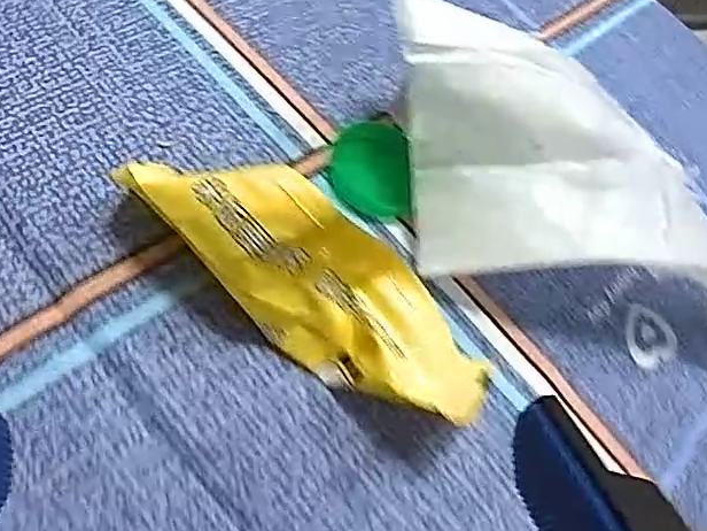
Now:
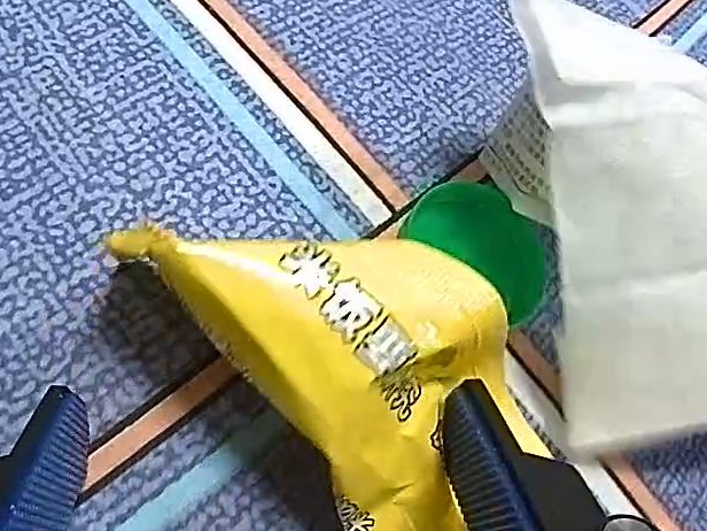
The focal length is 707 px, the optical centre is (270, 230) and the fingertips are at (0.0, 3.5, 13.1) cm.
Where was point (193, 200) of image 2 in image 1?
[196, 129]
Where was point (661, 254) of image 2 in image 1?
[485, 150]
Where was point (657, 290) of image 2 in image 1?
[481, 173]
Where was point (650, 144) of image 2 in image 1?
[479, 79]
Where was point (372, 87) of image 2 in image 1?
[316, 70]
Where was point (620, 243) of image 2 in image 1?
[453, 140]
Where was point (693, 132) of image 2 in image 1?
[512, 76]
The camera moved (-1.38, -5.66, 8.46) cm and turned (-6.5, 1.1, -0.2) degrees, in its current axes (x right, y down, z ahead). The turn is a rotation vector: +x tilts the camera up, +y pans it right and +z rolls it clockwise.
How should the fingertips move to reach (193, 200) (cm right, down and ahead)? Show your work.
Same point in image 1: (196, 129)
Lens distortion: small
Corrected for the turn = (196, 129) rotated by (6.5, -1.1, 0.2) degrees = (181, 45)
Shift in y = 45 - 200 = -155 px
Pixels from centre = 45 - 230 = -185 px
Depth = (focal length × move down - pixels from centre × move ahead) / shift = (707 × (-5.66) - (-185) × 8.46) / (-155) = (-4001.62 - (-1565.1)) / (-155) = -2436.52 / (-155) = 15.7 cm
Right of the camera = (x - centre x) × depth / focal length = (193 - 270) × 15.7 / 707 = -1.7 cm
Down from the camera = (y - centre y) × depth / focal length = (200 - 230) × 15.7 / 707 = -0.7 cm
From the fingertips = (right, down, depth) - fingertips = (-1.7, -0.7, 15.7) - (0.0, 3.5, 13.1) = (-1.7, -4.2, 2.6) cm
If I closed now, would that point be between the fingertips? no
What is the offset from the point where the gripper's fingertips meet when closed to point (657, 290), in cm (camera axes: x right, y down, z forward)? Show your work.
Same point in image 1: (481, 173)
Lens distortion: large, but it mostly cancels out here
Corrected for the turn = (481, 173) rotated by (6.5, -1.1, 0.2) degrees = (470, 92)
Shift in y = 92 - 290 = -198 px
Pixels from centre = 92 - 230 = -138 px
Depth = (focal length × move down - pixels from centre × move ahead) / shift = (707 × (-5.66) - (-138) × 8.46) / (-198) = (-4001.62 - (-1167.48)) / (-198) = -2834.14 / (-198) = 14.3 cm
Right of the camera ≈ 8.8 cm
Down from the camera ≈ 1.3 cm
From the fingertips = (right, down, depth) - fingertips = (8.8, 1.3, 14.3) - (0.0, 3.5, 13.1) = (8.8, -2.2, 1.2) cm
If I closed now, would that point be between the fingertips? no
